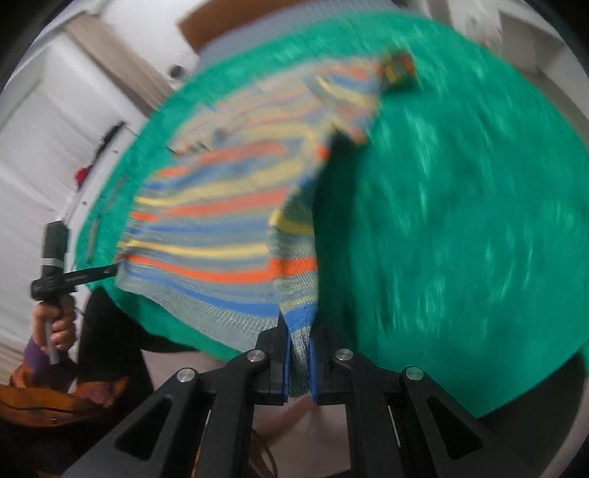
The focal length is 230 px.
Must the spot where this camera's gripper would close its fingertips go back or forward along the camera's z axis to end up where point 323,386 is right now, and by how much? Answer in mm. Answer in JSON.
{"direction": "back", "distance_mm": 60}

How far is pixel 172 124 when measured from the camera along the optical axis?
1.799 feet

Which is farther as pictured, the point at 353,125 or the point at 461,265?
the point at 353,125

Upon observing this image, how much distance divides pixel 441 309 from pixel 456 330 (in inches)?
0.73

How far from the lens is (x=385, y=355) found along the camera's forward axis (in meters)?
0.133

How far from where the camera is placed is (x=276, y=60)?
0.465 metres

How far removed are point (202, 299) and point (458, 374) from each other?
21.3cm

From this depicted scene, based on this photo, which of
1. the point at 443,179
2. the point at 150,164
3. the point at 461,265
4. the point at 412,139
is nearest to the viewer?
the point at 461,265

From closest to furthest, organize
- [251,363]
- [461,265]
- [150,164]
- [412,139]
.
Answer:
1. [251,363]
2. [461,265]
3. [412,139]
4. [150,164]

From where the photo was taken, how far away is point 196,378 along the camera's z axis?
6.6 centimetres

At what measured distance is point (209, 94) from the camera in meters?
0.543

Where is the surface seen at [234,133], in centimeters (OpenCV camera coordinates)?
(-9.3, -17.3, 29.8)

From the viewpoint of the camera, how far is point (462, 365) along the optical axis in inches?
4.04

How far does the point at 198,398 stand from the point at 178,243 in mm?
221

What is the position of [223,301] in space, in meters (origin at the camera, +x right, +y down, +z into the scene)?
(-0.062, 0.044, 0.179)

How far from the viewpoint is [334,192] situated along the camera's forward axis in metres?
0.194

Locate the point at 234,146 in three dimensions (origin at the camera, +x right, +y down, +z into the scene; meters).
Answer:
(-0.086, -0.141, 0.279)

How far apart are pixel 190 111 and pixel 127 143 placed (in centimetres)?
192.9

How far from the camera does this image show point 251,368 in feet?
0.238

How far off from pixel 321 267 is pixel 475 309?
11.9 cm

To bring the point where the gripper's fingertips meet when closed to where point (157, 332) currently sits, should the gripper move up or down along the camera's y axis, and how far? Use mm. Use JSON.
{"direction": "down", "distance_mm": 74}

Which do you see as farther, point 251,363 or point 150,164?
point 150,164

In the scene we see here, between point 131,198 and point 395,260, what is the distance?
21.65 inches

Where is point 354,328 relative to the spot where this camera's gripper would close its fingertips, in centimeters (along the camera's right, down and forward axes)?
(3.9, 2.0, 1.9)

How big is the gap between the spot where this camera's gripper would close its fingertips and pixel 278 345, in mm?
41

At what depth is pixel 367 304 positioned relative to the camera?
151 mm

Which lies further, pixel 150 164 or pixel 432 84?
pixel 150 164
